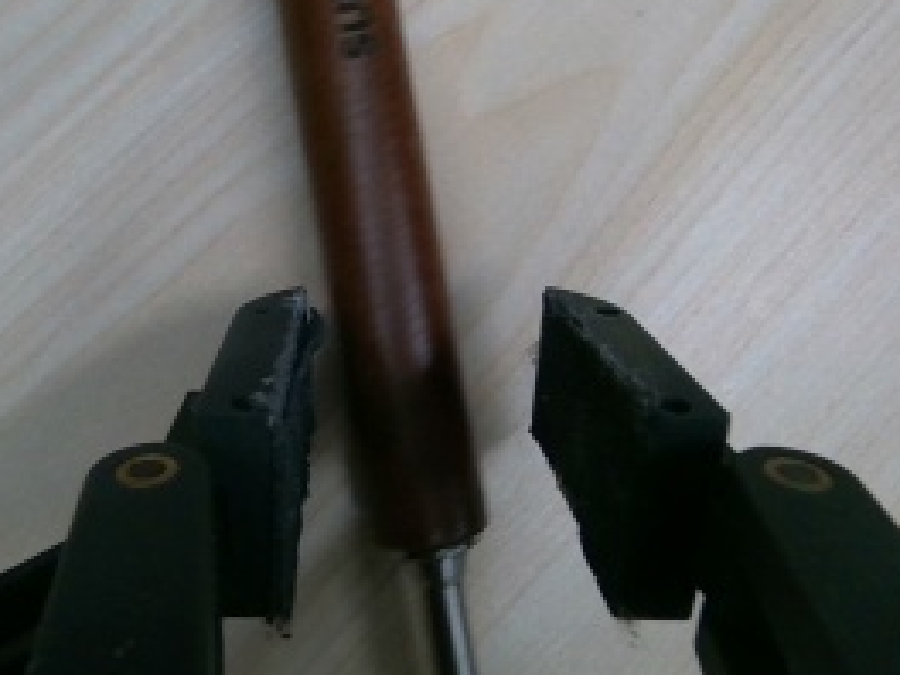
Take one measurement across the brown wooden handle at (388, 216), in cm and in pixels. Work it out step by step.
Physical size ~ 1.7 cm
Endpoints: (322, 228), (429, 210)
Size in the image = sqrt((429 - 322)**2 + (228 - 210)**2) = 109 px
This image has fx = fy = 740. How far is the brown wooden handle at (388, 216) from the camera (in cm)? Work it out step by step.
Depth = focal length * physical size / size in the image = 740 * 1.7 / 109 = 11.5 cm
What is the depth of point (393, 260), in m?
0.11
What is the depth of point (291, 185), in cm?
12.0
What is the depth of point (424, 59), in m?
0.12
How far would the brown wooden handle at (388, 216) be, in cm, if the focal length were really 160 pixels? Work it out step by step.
Depth = focal length * physical size / size in the image = 160 * 1.7 / 109 = 2.5 cm
